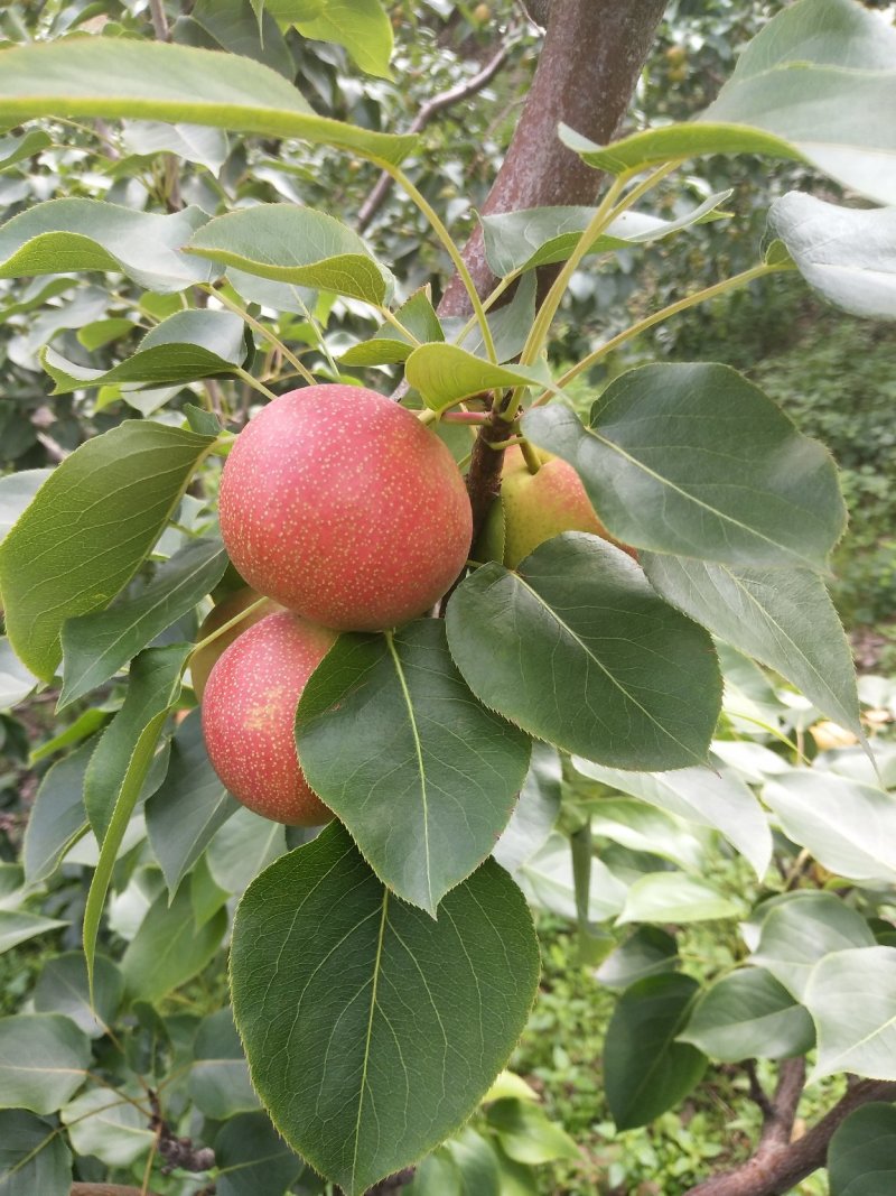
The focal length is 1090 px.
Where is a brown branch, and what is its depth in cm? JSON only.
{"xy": [425, 121], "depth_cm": 80.9}
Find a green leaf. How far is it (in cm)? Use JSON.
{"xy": [127, 768], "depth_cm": 34.5}
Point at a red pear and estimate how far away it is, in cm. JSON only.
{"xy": [344, 510], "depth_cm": 29.4}
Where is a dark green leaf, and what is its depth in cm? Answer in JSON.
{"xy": [700, 467], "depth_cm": 27.3}
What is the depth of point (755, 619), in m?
0.31
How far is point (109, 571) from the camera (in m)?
0.36
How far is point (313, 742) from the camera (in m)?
0.29
